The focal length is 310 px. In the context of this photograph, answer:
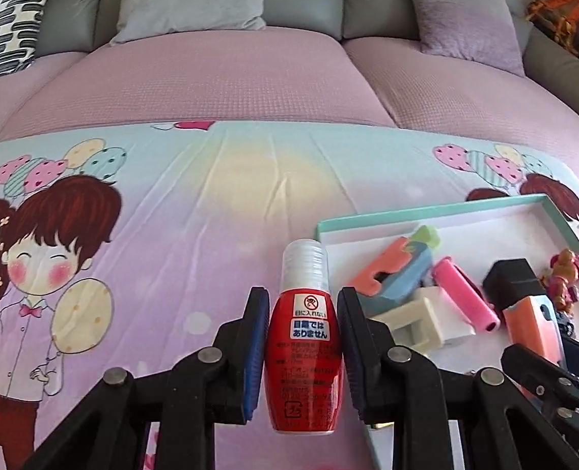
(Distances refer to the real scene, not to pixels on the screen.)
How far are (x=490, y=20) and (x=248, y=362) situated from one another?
1.024m

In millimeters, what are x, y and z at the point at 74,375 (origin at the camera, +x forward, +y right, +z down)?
(169, -154, 102)

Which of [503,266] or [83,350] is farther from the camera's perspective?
[503,266]

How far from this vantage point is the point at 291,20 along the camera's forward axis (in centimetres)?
71.5

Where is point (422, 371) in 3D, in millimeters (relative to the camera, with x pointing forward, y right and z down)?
(69, 33, 35)

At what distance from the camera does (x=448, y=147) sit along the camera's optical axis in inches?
14.33

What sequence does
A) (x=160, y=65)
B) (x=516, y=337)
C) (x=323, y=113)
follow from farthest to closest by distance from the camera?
(x=160, y=65) → (x=323, y=113) → (x=516, y=337)

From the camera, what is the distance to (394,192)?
298mm

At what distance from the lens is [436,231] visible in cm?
26.6

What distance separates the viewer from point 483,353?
0.193m

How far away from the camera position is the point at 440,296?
0.195m

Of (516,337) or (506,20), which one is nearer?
(516,337)

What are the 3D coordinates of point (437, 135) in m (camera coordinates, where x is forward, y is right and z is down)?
(0.385, 0.206, -0.137)

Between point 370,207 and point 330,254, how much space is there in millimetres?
68

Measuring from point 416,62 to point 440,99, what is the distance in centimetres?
19.2

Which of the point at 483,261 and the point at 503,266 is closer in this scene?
the point at 503,266

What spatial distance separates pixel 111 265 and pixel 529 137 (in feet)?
2.224

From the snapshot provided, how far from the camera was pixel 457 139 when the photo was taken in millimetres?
382

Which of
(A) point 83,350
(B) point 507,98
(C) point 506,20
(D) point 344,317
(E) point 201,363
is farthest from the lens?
(C) point 506,20

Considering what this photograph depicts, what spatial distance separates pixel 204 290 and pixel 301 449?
131 millimetres

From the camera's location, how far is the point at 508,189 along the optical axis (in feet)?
1.032

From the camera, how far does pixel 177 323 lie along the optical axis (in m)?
0.206

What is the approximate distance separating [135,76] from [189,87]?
0.133m
